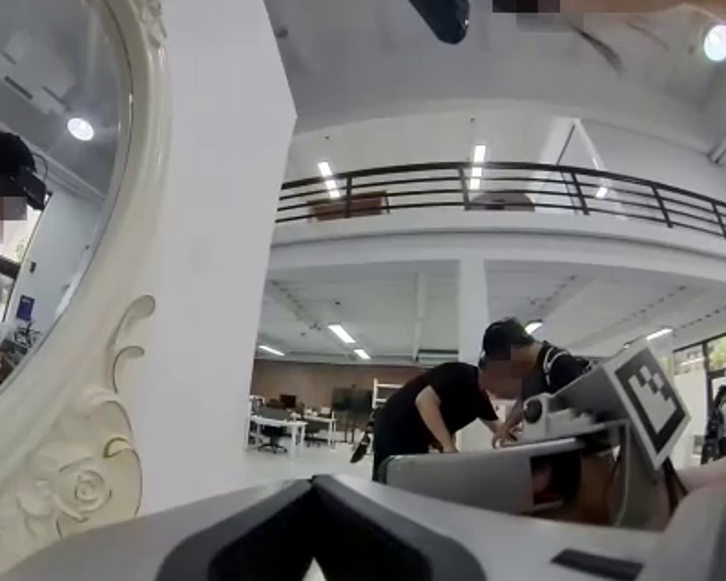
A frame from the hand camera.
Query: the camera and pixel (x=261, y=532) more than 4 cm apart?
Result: Yes.
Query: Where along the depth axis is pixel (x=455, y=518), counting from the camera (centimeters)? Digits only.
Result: 6.3
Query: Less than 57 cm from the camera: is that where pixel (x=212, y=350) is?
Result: Yes.
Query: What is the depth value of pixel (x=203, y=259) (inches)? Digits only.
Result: 16.9
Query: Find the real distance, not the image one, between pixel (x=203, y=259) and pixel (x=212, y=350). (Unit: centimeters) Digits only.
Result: 16.5
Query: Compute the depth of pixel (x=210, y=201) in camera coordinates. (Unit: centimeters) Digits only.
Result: 46.0
